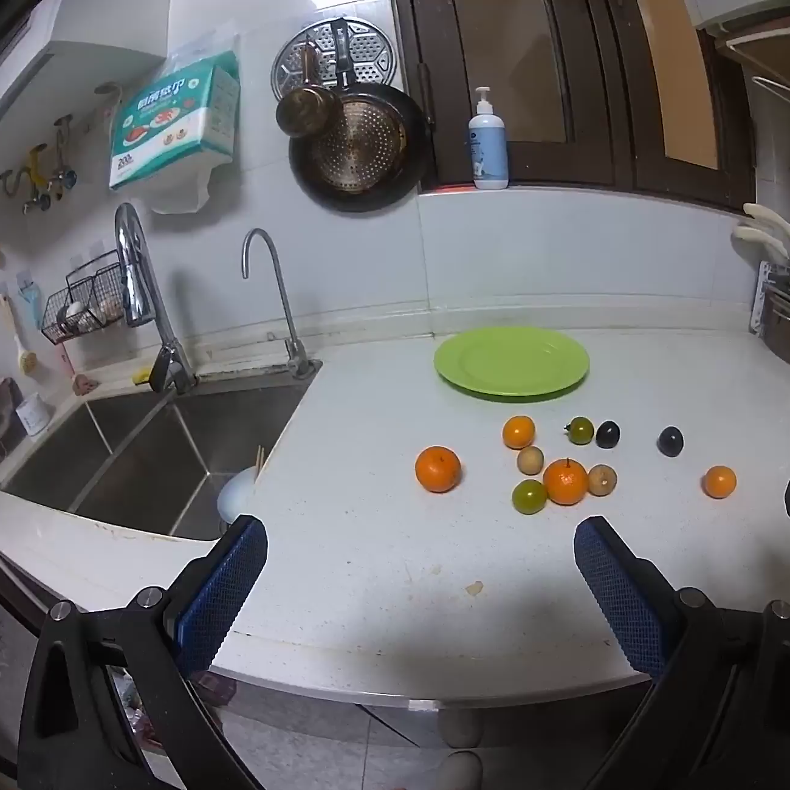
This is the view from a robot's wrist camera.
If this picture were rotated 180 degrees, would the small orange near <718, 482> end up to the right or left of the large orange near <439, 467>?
left

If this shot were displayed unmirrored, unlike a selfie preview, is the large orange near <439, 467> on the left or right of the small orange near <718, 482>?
left

